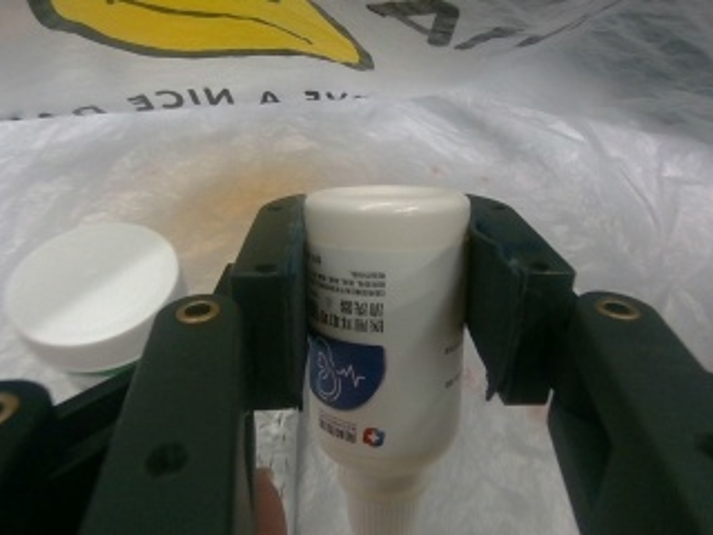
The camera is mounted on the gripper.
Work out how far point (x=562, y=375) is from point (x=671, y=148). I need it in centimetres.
I'd say 18.5 cm.
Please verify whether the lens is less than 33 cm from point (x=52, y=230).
Yes
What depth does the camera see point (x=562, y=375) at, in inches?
It's roughly 3.1 in from the lens.
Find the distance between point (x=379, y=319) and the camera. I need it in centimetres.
The camera is 9.4 cm from point (x=379, y=319).
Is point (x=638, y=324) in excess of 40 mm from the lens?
Yes
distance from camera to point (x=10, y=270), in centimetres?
Somewhere near 17.7 cm.
